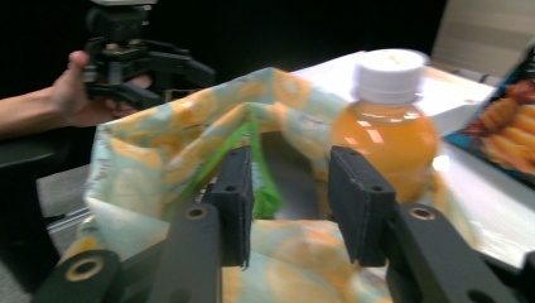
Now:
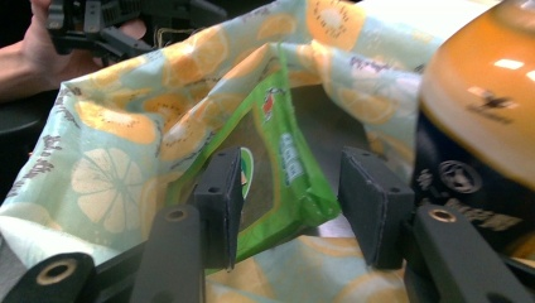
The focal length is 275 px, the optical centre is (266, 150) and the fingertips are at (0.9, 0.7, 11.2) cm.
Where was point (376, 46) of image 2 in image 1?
[317, 108]
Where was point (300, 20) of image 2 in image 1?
[269, 86]
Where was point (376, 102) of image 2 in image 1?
[316, 146]
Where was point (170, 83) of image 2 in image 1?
[173, 127]
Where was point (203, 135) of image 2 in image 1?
[195, 166]
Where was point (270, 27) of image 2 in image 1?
[247, 90]
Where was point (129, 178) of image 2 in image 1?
[146, 190]
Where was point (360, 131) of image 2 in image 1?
[306, 166]
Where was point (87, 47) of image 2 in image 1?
[108, 95]
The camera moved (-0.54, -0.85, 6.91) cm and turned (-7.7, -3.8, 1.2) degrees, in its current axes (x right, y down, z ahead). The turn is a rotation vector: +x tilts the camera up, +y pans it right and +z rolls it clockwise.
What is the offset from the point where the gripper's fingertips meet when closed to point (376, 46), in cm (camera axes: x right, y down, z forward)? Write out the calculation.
Match in image 1: (317, 108)
Lens distortion: small
With the camera's turn undone = (317, 108) rotated by (7.7, 3.8, -1.2) degrees = (337, 67)
Shift in x = 337 - 376 = -39 px
Pixels from centre = 337 - 266 = 71 px
Depth = (focal length × move right - pixels from centre × move ahead) / shift = (275 × (-0.54) - 71 × 6.91) / (-39) = (-148.5 - 490.61) / (-39) = -639.11 / (-39) = 16.4 cm
Right of the camera = (x - centre x) × depth / focal length = (376 - 266) × 16.4 / 275 = 6.6 cm
Down from the camera = (y - centre y) × depth / focal length = (46 - 150) × 16.4 / 275 = -6.2 cm
Offset = (right, down, depth) - fingertips = (6.6, -6.2, 16.4) - (0.9, 0.7, 11.2) = (5.7, -6.9, 5.2) cm
Between the fingers? no
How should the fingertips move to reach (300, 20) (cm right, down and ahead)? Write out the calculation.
Match in image 1: (269, 86)
Lens distortion: small
With the camera's turn undone = (269, 86) rotated by (7.7, 3.8, -1.2) degrees = (286, 45)
Shift in y = 45 - 20 = 25 px
Pixels from centre = 45 - 150 = -105 px
Depth = (focal length × move down - pixels from centre × move ahead) / shift = (275 × (-0.85) - (-105) × 6.91) / 25 = (-233.75 - (-725.55)) / 25 = 491.8 / 25 = 19.7 cm
Right of the camera = (x - centre x) × depth / focal length = (300 - 266) × 19.7 / 275 = 2.4 cm
Down from the camera = (y - centre y) × depth / focal length = (20 - 150) × 19.7 / 275 = -9.3 cm
Offset = (right, down, depth) - fingertips = (2.4, -9.3, 19.7) - (0.9, 0.7, 11.2) = (1.5, -10.0, 8.5) cm
Between the fingers? no
